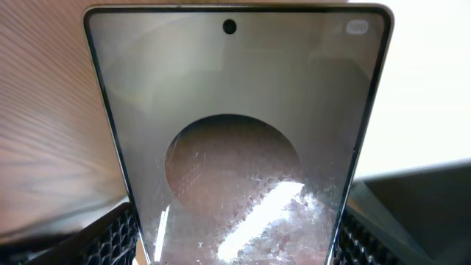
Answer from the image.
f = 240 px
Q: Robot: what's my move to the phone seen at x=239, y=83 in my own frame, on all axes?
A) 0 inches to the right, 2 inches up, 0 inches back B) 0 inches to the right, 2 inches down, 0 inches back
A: A
